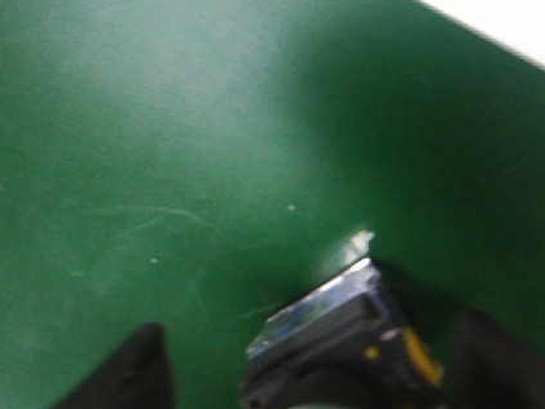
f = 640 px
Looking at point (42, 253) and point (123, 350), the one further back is point (42, 253).
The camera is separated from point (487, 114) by 5.7 inches.
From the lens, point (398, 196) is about 6.0 inches away.
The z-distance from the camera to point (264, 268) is 6.3 inches.
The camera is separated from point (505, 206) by 5.9 inches.
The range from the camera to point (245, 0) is 5.8 inches.
